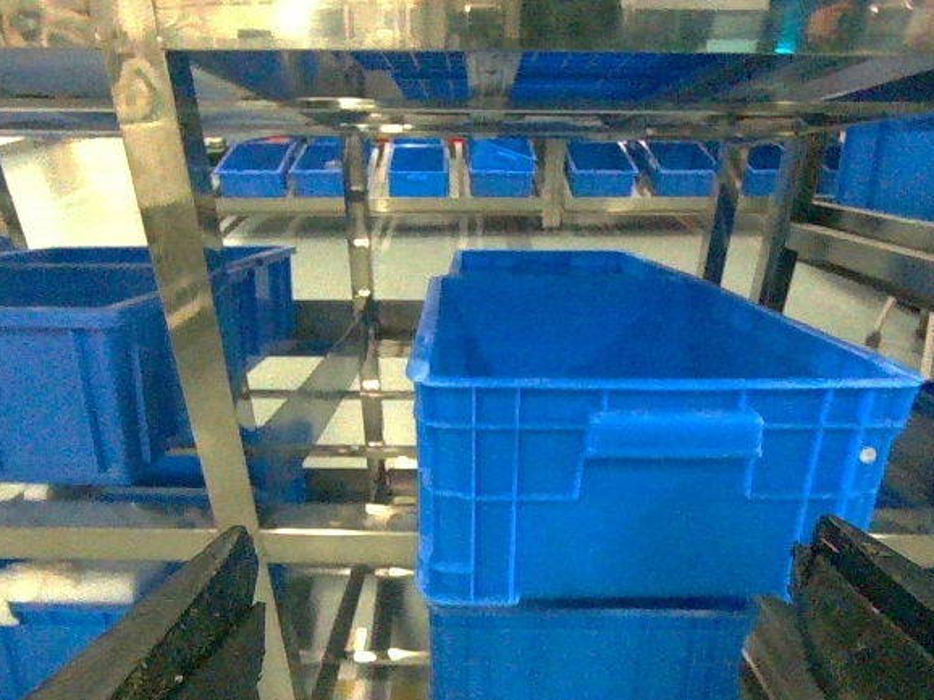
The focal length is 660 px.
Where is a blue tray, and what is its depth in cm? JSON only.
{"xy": [689, 448], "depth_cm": 39.3}
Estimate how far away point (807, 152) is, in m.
1.04
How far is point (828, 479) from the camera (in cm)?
42.2
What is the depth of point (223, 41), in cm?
38.6
